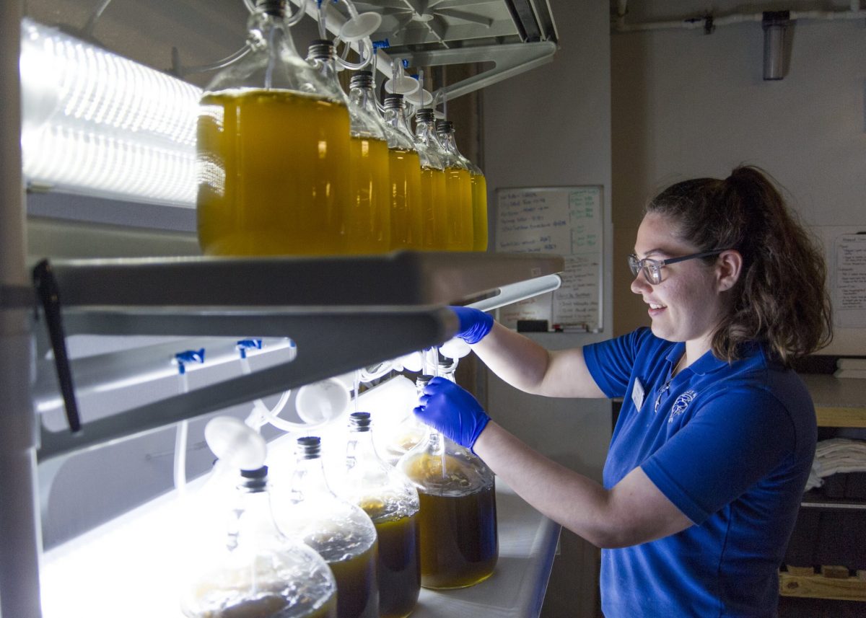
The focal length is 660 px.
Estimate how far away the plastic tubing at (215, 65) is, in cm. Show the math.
Opposite edges: (170, 53), (249, 49)
Actual size ≈ 11.5 cm
Size in the image = √((249 − 170)² + (53 − 49)²) = 79 px
Distance = focal length × actual size / size in the image = 660 × 11.5 / 79 = 96.1 cm
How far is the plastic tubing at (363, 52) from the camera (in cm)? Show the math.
Opposite edges: (336, 57), (374, 57)
Actual size ≈ 6.4 cm
Size in the image = 374 − 336 = 38 px
Distance = focal length × actual size / size in the image = 660 × 6.4 / 38 = 111.2 cm
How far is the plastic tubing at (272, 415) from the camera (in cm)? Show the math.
Opposite edges: (238, 348), (318, 427)
Actual size ≈ 15.3 cm
Size in the image = √((318 − 238)² + (427 − 348)²) = 112 px
Distance = focal length × actual size / size in the image = 660 × 15.3 / 112 = 90.2 cm
